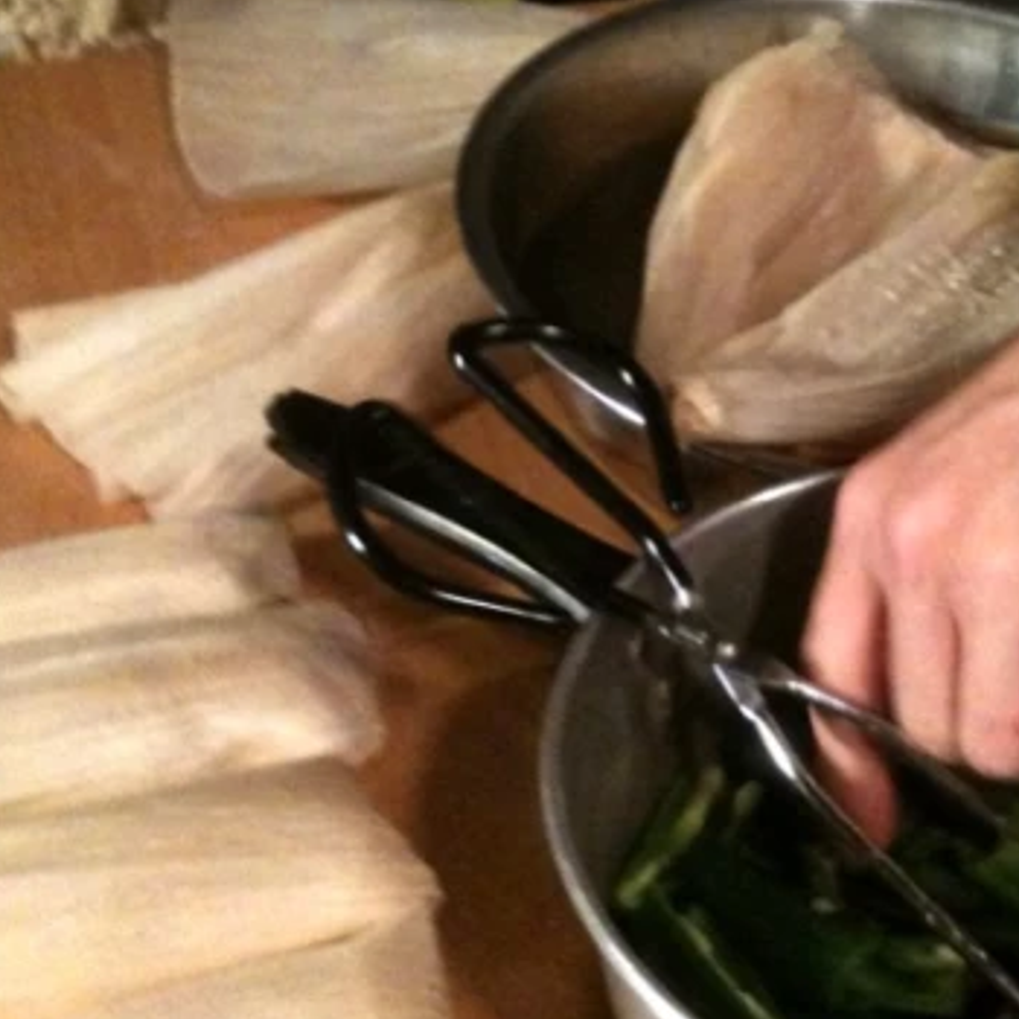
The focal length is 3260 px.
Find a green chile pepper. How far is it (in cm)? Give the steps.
Pixel: (822, 941)
Edge pixels: (682, 874), (962, 1008)
Apparent size = sqrt((962 - 682)**2 + (1008 - 874)**2) = 310 px
Actual size ~ 7.2 cm
Depth = focal length * actual size / apparent size = 3260 * 7.2 / 310 = 75.7 cm
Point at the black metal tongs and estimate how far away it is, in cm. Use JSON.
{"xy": [732, 676], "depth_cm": 75.7}
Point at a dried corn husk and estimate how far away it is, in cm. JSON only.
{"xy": [120, 901], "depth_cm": 76.1}
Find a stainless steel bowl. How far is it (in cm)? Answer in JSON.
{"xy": [668, 56], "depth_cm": 96.8}
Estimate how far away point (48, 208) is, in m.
0.998
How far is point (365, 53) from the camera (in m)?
1.036
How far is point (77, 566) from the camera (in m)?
0.852
